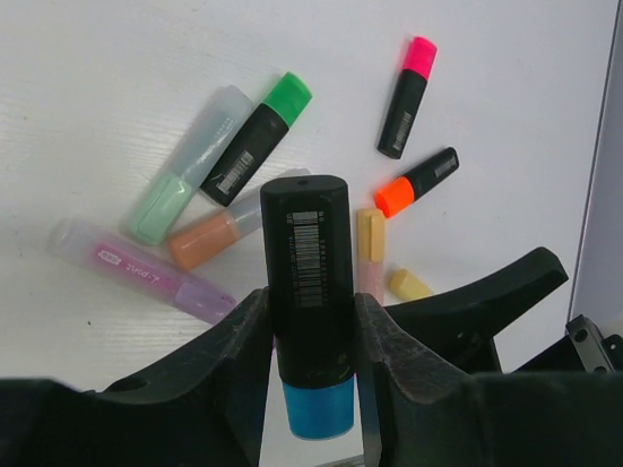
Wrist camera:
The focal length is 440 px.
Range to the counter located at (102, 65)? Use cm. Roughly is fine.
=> Its depth is about 26 cm.
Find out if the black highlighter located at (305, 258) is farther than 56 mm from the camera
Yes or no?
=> Yes.
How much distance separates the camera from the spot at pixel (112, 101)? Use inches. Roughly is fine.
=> 11 in, roughly.
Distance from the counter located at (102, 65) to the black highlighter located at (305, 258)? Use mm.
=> Straight line: 210 mm.
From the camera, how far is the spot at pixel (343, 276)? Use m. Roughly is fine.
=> Maybe 0.13 m.
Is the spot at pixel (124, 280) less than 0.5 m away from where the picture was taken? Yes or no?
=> Yes.
